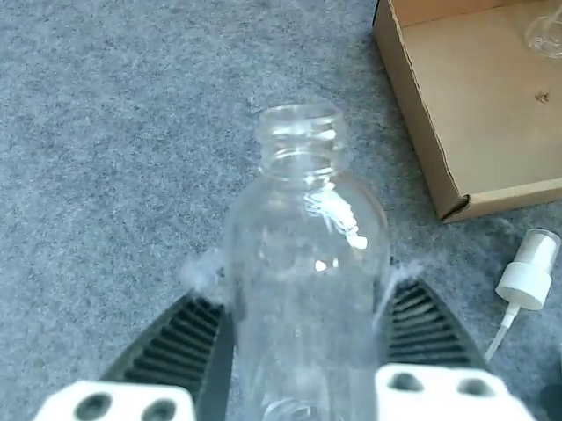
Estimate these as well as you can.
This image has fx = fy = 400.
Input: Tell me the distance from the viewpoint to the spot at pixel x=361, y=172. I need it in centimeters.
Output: 24.7
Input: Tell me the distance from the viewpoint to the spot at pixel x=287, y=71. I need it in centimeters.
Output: 27.3
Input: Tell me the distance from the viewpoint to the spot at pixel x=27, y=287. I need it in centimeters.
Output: 24.2
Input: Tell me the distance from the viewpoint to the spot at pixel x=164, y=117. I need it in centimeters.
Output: 27.1
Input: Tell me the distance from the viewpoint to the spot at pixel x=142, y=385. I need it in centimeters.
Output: 8.0
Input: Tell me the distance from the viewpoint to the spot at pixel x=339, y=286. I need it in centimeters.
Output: 11.0
